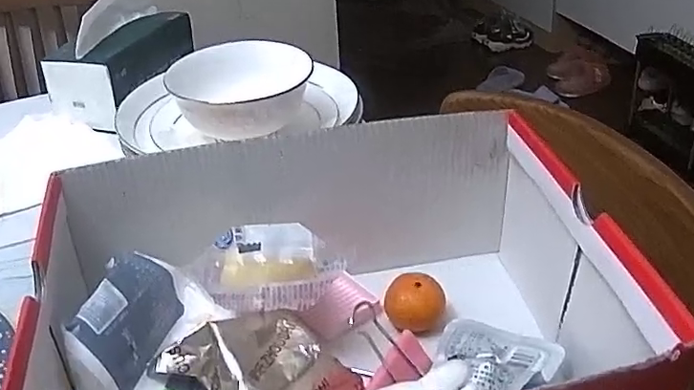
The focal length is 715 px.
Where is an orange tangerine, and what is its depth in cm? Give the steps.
Position in the image: (414, 303)
Edge pixels: (381, 304), (447, 304)
Size in the image = 447 - 381 = 66 px
Physical size ~ 3.9 cm
Depth = focal length * physical size / size in the image = 715 * 3.9 / 66 = 42.2 cm
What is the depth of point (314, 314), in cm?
42.6
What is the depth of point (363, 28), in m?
2.89
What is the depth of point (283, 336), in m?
0.36
